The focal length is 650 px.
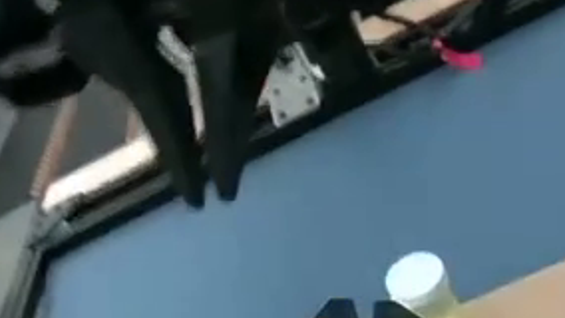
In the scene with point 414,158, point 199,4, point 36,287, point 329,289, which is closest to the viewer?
point 199,4

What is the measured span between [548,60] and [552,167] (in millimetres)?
137

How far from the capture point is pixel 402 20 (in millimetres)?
662

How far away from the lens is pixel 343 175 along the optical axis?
545 millimetres

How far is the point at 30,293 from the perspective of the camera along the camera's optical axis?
0.622 m

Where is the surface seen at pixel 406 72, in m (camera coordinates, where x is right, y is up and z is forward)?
(0.118, 0.081, 0.613)

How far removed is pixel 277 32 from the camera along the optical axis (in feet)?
0.821

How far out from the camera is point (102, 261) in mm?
626

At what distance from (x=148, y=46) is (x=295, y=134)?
400 millimetres

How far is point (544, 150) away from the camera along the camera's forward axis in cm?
45.3

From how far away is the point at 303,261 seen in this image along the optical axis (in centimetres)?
48.3

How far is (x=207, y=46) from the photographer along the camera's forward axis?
23.3 cm

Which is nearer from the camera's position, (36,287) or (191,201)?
(191,201)

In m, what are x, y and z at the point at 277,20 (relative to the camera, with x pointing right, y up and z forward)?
(-0.002, 0.051, 0.244)

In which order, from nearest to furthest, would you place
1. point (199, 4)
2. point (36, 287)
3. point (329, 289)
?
1. point (199, 4)
2. point (329, 289)
3. point (36, 287)

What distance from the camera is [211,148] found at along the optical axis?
9.05 inches

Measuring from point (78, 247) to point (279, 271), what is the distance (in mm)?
277

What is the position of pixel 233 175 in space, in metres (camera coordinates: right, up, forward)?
(-0.017, -0.006, 0.231)

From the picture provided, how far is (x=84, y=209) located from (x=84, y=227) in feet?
0.128

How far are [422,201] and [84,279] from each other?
0.338m

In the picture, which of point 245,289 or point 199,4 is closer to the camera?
point 199,4

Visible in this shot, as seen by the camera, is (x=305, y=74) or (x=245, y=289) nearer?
(x=245, y=289)

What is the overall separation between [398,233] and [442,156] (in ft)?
0.277
